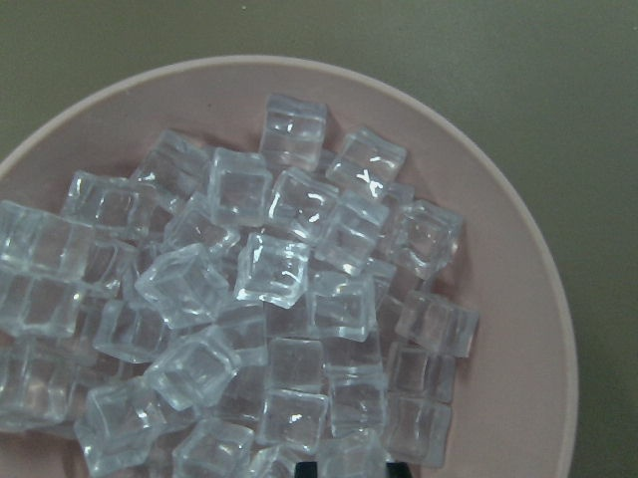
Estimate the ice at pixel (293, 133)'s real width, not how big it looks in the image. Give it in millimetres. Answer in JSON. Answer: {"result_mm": 24}
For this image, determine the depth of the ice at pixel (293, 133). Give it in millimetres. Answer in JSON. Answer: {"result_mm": 181}
